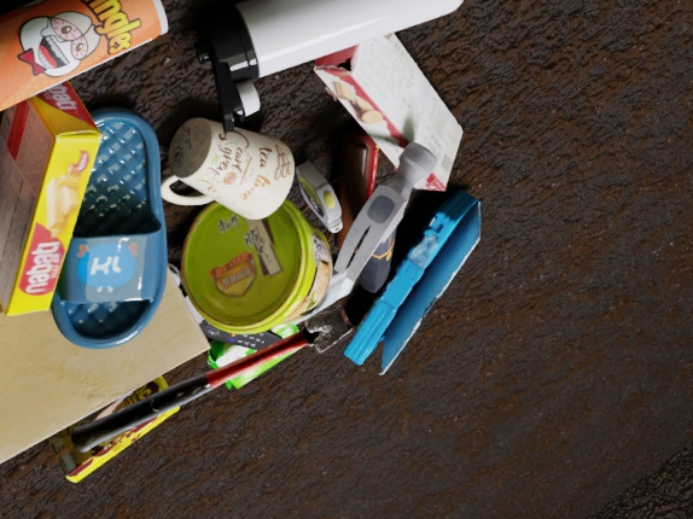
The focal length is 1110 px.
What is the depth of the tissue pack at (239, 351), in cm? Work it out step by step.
Opposite edges: (208, 353), (298, 330)
Physical span across the line of sight: about 11.1 cm
Span in the image = sqrt((298 - 208)^2 + (353 - 330)^2) = 93 px
Depth = focal length * physical span / span in the image = 1110 * 11.1 / 93 = 132.5 cm
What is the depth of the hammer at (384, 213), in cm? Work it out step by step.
Opposite edges: (425, 146), (336, 284)
Physical span across the line of sight: about 17.8 cm
Span in the image = sqrt((425 - 336)^2 + (284 - 146)^2) = 164 px
Depth = focal length * physical span / span in the image = 1110 * 17.8 / 164 = 120.5 cm
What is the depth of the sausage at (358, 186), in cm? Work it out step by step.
Opposite edges: (345, 129), (344, 240)
Physical span across the line of sight: about 11.8 cm
Span in the image = sqrt((345 - 344)^2 + (240 - 129)^2) = 111 px
Depth = focal length * physical span / span in the image = 1110 * 11.8 / 111 = 118.0 cm
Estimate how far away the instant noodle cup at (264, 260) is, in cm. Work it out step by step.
Opposite edges: (181, 268), (330, 268)
Physical span across the line of sight: about 15.1 cm
Span in the image = 330 - 181 = 149 px
Depth = focal length * physical span / span in the image = 1110 * 15.1 / 149 = 112.5 cm
